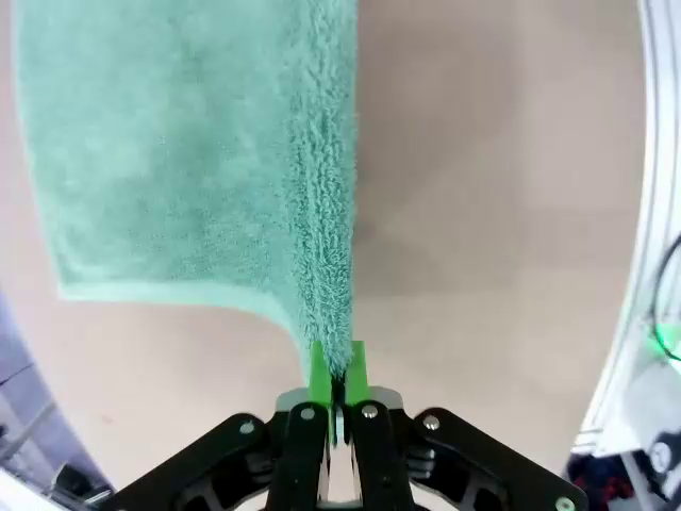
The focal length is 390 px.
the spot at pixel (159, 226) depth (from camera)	9in.
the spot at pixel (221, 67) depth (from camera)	7in.
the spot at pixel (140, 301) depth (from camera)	11in.
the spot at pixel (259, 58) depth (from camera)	7in.
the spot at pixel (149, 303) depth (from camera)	11in.
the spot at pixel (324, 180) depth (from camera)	6in.
